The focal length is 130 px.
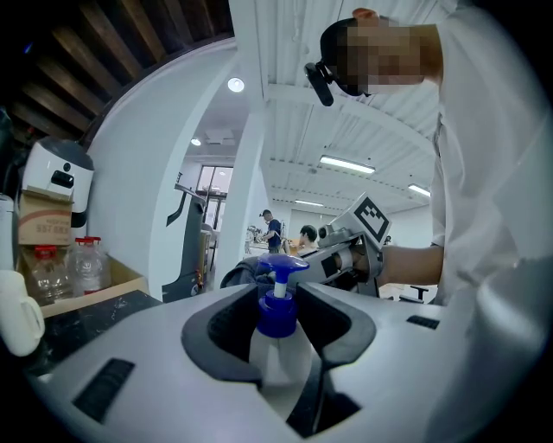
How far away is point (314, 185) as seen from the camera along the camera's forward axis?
13.442 feet

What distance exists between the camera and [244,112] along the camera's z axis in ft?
9.074

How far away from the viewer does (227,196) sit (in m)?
1.347

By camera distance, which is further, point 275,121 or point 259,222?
point 259,222

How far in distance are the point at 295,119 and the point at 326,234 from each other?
229.6 cm

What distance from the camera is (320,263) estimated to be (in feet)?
0.431

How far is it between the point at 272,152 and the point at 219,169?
13.061 feet

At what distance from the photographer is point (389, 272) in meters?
0.157

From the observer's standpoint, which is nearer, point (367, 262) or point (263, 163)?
point (367, 262)

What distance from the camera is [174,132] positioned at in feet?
1.723

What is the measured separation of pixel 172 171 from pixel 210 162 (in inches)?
251.15

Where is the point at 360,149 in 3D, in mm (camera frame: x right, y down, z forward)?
(1649, -1389, 2108)

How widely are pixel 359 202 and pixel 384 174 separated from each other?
3779mm

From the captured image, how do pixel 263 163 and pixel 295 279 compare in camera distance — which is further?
pixel 263 163

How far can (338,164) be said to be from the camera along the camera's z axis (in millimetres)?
2235

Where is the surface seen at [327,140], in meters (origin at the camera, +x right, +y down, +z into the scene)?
(0.959, -1.484, 2.120)

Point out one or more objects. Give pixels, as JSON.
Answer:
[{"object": "soap dispenser", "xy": [278, 298]}]

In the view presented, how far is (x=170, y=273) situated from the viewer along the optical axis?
0.827m
